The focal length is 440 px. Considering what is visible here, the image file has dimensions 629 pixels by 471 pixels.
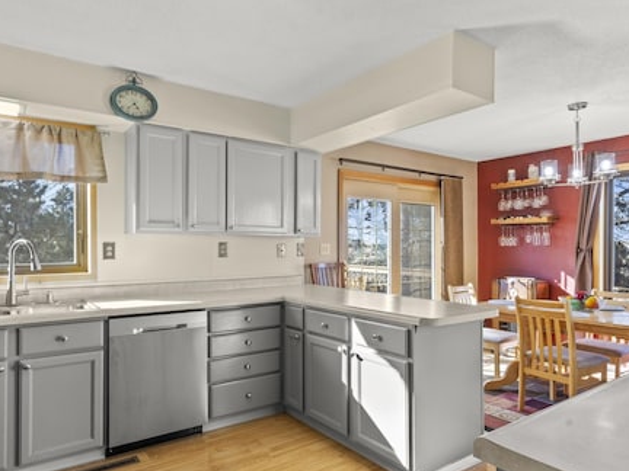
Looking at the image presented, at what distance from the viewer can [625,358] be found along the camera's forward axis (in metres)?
3.83

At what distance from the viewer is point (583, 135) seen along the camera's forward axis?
4.85m

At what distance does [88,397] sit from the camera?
235 cm

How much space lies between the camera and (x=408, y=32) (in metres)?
2.48

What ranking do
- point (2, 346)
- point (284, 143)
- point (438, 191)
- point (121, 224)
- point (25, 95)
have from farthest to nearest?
point (438, 191), point (284, 143), point (121, 224), point (25, 95), point (2, 346)

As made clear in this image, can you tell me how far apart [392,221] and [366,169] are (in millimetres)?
707

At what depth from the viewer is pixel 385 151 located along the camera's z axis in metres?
4.98

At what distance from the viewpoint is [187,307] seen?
2706 millimetres

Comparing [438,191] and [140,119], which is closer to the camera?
[140,119]

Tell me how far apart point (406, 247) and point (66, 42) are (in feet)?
13.0

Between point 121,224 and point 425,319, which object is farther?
point 121,224

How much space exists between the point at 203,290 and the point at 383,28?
221cm

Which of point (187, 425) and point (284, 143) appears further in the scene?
point (284, 143)

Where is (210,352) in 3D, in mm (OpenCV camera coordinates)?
(-684, 767, 2813)

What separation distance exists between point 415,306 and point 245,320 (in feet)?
3.73

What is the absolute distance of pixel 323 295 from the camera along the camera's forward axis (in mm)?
3123

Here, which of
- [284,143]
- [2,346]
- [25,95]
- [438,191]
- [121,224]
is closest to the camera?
[2,346]

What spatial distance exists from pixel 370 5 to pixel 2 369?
2.58 metres

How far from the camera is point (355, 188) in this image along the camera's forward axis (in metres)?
4.74

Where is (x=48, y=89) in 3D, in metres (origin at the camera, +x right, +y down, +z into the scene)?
(-1.61, -0.88, 2.59)

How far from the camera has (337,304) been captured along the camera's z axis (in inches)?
106

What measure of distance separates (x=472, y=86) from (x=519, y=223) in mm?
3460

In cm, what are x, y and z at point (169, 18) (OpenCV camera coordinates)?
(-76, -113, 228)
